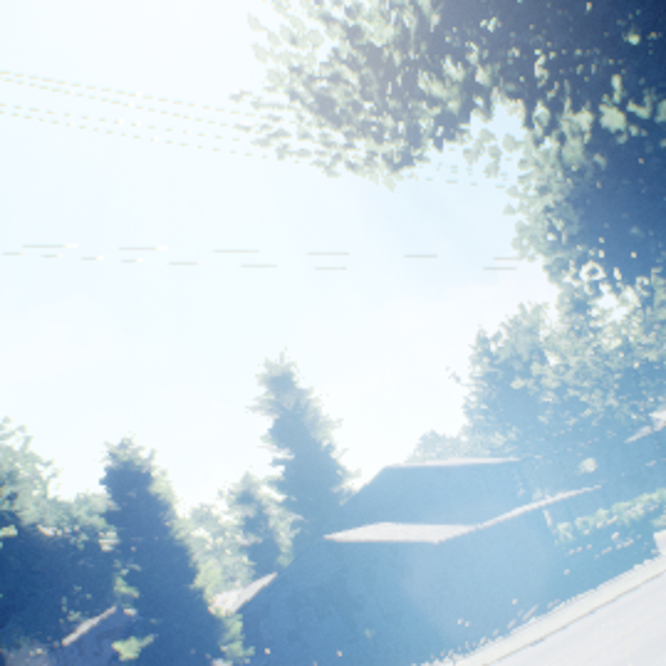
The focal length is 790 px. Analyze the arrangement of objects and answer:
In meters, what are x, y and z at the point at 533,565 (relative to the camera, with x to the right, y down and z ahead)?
(13.35, 15.51, 49.68)

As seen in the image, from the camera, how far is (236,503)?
3117 inches

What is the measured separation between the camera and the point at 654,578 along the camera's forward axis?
98.2ft

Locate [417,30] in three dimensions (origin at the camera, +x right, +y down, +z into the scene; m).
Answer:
(1.33, -4.36, 12.28)

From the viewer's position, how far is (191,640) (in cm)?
4245

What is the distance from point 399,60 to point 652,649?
14358 millimetres

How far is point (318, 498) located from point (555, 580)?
38.9 meters

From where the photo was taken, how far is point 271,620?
138ft

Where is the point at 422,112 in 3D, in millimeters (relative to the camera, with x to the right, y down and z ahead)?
(1474, -3345, 12829)

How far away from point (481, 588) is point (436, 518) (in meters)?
6.29

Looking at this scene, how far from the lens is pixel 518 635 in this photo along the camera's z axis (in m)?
27.3

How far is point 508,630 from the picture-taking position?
1143 inches

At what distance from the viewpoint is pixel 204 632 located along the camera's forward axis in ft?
139

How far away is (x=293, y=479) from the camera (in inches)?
2780

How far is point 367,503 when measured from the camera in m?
51.0
